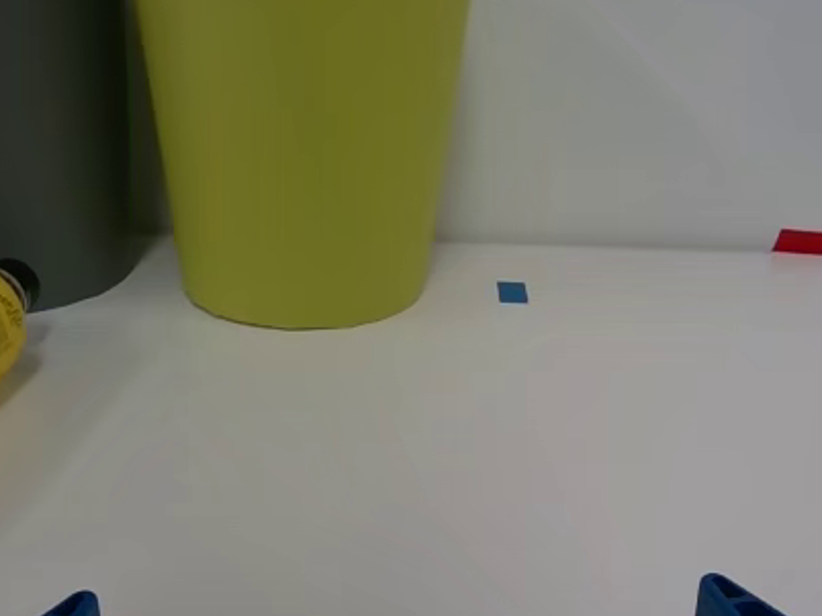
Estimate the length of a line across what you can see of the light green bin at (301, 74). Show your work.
Real size: about 16.7 cm
Edges: (150, 81), (451, 114)
Apparent size = sqrt((451 - 150)^2 + (114 - 81)^2) = 303 px
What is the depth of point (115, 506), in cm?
31.1
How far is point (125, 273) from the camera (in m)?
0.53
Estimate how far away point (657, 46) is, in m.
0.56
